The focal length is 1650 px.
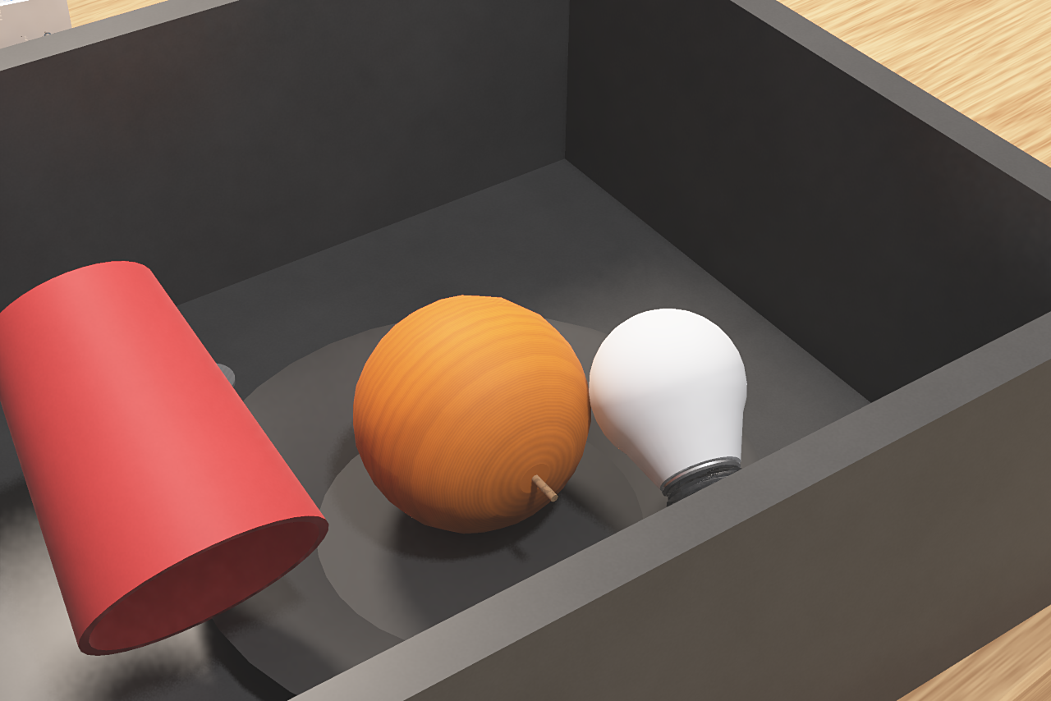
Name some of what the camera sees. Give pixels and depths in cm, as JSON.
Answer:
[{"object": "cup", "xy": [142, 461], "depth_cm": 43.0}]

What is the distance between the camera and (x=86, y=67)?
54.7cm

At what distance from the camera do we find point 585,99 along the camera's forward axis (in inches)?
26.50

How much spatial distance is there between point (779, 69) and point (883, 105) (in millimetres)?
49

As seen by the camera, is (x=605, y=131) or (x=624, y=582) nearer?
(x=624, y=582)

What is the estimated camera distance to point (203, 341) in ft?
1.998

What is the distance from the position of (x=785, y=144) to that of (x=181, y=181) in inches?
8.50

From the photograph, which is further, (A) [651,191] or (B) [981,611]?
(A) [651,191]

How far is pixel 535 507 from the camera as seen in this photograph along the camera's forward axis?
51.0cm

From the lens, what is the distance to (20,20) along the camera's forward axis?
0.762 m

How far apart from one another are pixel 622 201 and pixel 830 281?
4.87 inches

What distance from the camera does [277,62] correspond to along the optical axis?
590 millimetres

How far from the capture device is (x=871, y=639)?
456 millimetres

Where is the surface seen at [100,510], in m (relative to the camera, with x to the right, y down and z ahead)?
(-0.110, 0.041, 0.428)

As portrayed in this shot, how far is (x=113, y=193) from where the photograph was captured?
1.904 feet

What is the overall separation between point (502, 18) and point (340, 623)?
0.851ft

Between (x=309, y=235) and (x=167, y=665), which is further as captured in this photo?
(x=309, y=235)

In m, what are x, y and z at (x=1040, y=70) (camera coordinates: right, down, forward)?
(0.241, -0.131, 0.770)
